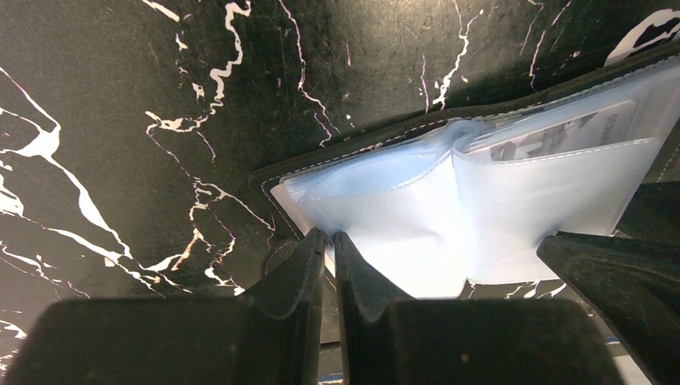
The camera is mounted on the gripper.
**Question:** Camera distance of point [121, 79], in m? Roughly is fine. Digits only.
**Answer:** 0.10

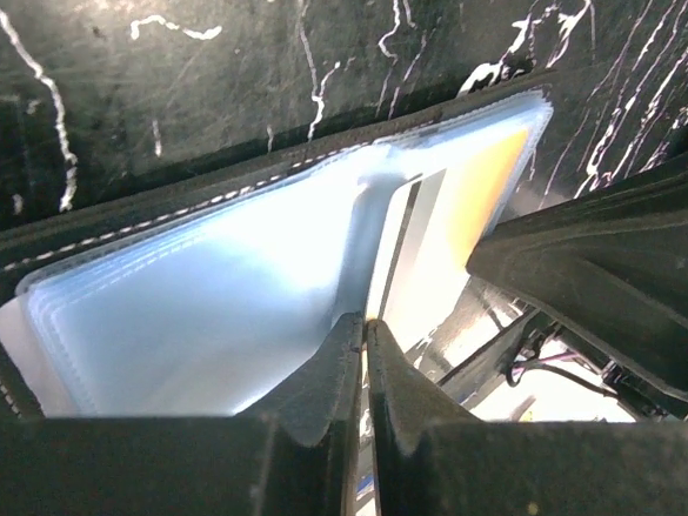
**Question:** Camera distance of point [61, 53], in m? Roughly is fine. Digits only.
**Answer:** 0.06

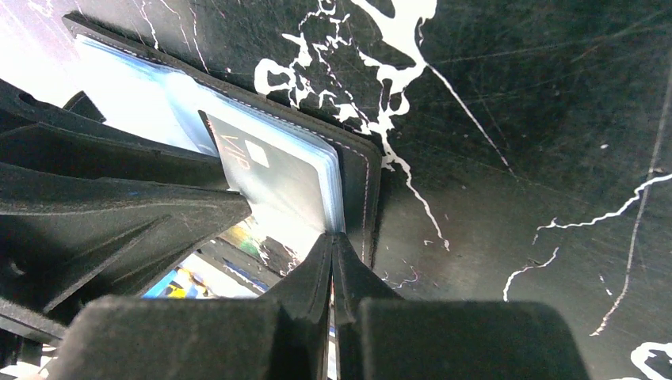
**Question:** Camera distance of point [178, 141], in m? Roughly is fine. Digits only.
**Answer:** 0.17

